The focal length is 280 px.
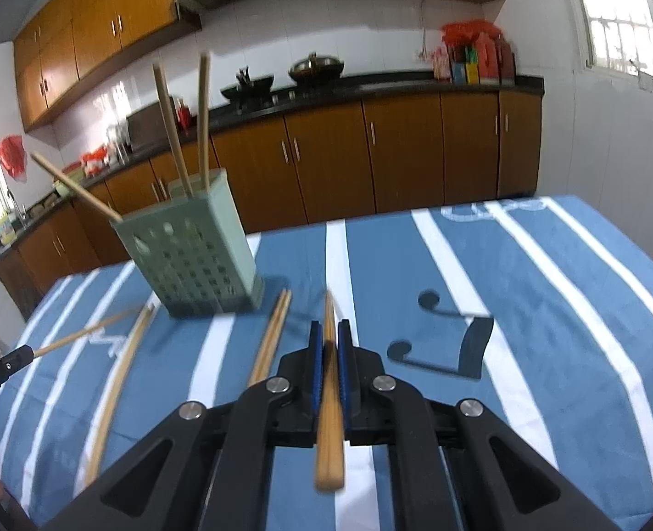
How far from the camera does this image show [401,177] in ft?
4.633

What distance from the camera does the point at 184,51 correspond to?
130.2cm

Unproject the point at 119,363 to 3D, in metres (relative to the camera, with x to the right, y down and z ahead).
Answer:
(-0.250, 0.119, 0.259)

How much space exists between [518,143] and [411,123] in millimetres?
725

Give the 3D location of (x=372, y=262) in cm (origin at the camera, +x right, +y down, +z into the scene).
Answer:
(5.5, -0.4, 33.8)

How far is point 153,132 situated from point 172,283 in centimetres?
187.9

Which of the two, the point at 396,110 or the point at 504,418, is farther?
the point at 396,110

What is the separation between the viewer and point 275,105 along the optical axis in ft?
3.949

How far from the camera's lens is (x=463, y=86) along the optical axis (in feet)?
3.674

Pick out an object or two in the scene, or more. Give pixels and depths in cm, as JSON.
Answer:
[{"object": "holder", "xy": [193, 255], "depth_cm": 25.7}]

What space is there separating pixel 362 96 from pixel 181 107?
1196 millimetres

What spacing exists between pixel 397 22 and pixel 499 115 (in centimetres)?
92.5

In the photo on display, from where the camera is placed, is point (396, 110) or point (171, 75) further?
point (171, 75)

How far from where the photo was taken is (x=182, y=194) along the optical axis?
27.1 centimetres

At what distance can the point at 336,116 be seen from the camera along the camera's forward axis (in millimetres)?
1206

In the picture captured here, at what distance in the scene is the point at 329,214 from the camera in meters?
1.514

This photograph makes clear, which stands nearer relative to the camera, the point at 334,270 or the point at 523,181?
the point at 334,270

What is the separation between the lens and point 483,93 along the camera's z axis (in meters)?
1.128
